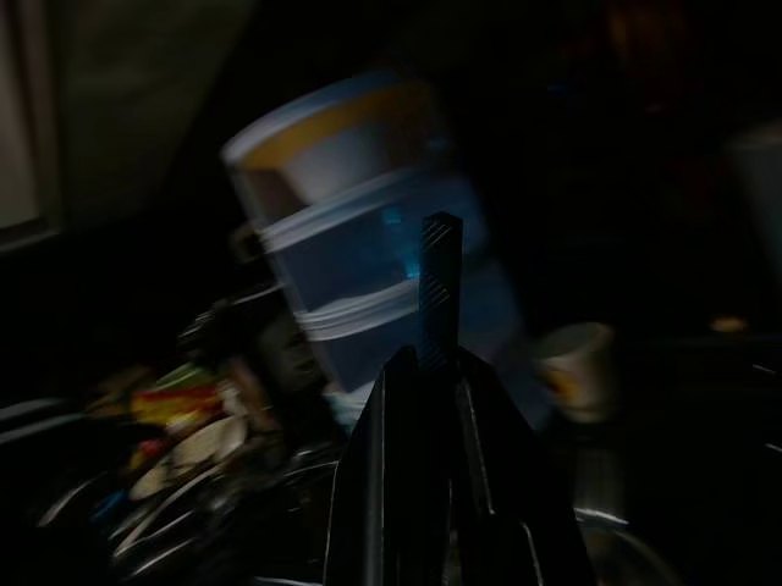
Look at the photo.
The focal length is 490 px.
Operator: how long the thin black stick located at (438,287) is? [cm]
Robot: I make the thin black stick located at (438,287) about 3.1 cm.
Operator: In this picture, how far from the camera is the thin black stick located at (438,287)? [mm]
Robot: It's 94 mm away.
